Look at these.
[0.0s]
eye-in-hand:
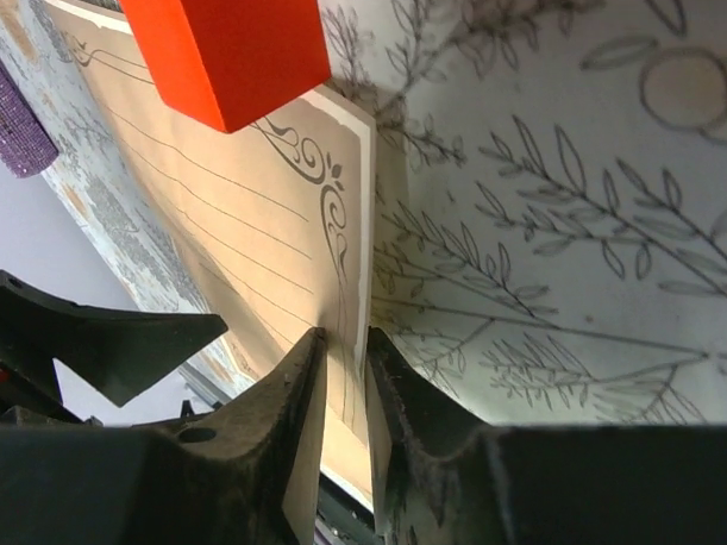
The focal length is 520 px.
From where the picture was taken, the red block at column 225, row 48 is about 0.081m away.
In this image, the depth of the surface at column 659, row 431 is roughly 0.034m.
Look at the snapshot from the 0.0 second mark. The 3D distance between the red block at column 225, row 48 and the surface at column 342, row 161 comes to 0.034m.
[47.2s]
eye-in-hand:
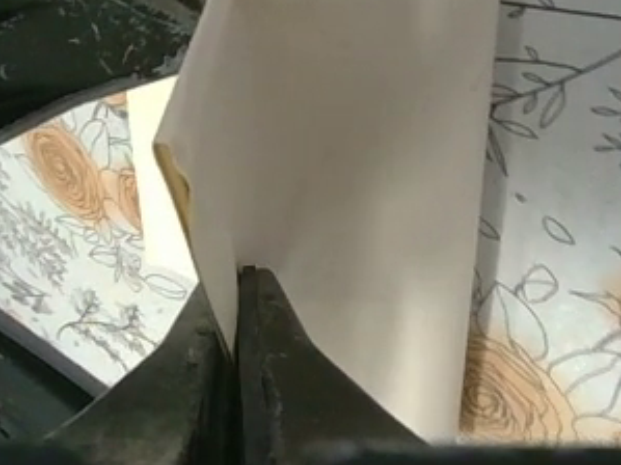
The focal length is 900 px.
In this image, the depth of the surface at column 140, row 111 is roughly 0.221m.
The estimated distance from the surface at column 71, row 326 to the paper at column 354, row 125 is 0.245m.
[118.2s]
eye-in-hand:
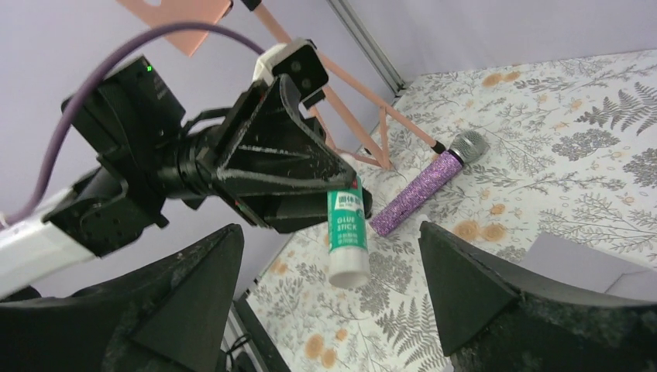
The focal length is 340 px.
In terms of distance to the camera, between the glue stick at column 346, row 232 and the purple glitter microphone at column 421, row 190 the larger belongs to the purple glitter microphone.
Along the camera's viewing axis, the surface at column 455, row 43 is 0.709m out.
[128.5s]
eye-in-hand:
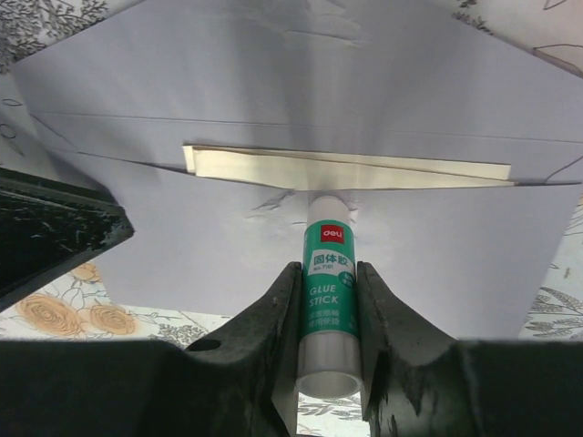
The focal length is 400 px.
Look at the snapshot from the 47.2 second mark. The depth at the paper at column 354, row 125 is 0.130m.
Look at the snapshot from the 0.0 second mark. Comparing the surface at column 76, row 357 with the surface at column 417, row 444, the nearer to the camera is the surface at column 417, row 444.
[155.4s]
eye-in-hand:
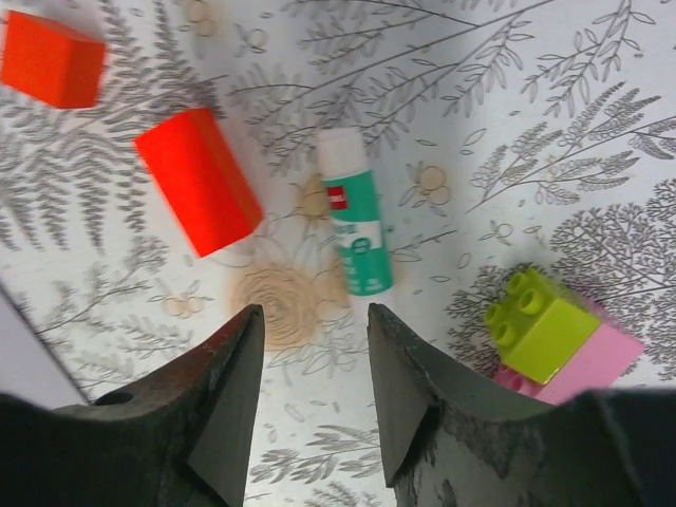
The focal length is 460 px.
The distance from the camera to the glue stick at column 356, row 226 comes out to 0.171m.
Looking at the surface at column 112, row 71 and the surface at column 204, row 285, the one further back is the surface at column 204, row 285.
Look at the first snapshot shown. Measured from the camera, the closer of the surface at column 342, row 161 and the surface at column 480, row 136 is the surface at column 480, row 136.
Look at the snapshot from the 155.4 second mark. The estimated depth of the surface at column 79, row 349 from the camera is 0.222m.
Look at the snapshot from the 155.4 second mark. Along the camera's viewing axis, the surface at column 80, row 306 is 0.213m out.
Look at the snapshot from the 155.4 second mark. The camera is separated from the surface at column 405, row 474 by 0.088m.
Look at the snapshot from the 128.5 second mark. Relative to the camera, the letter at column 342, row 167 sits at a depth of 0.156m.
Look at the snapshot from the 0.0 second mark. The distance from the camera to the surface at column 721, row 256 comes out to 0.065m.
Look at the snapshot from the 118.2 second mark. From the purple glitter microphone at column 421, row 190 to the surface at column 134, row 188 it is 0.428m.
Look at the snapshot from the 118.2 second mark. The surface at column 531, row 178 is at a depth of 0.480m.
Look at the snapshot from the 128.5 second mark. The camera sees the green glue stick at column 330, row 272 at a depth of 0.130m.
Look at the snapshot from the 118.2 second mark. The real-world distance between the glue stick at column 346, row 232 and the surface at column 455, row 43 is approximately 0.689m.
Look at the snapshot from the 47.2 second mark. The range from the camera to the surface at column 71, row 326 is 0.347m.
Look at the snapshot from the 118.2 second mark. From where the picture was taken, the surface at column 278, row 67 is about 0.276m away.
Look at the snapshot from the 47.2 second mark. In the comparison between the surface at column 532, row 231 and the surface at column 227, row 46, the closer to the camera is the surface at column 227, row 46.
